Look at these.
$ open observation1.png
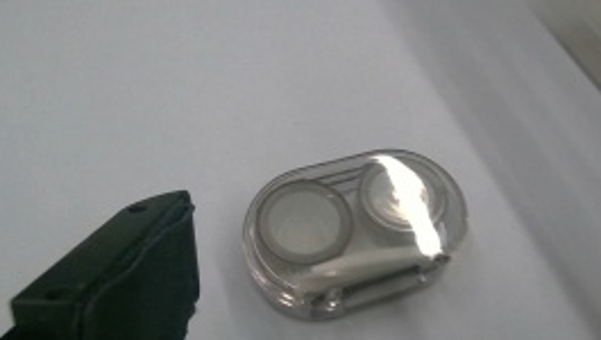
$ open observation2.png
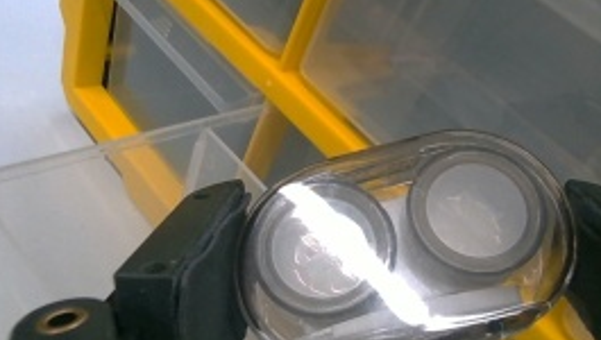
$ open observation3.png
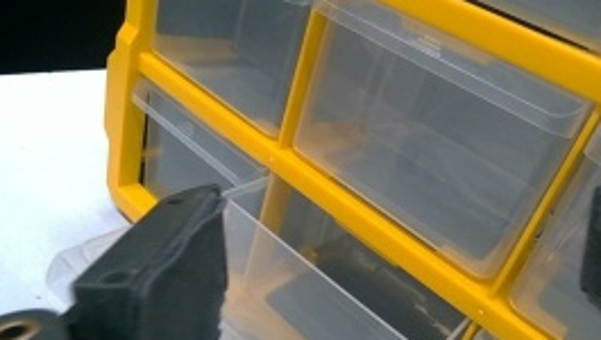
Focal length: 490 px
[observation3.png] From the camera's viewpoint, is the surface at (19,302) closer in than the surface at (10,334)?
no
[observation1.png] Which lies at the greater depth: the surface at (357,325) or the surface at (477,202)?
the surface at (477,202)
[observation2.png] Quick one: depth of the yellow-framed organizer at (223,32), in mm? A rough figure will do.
approximately 200 mm
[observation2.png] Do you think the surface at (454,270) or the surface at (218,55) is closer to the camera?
the surface at (454,270)
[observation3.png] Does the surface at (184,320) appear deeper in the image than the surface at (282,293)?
no
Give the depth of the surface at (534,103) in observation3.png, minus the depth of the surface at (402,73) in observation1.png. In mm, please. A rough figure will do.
-32 mm
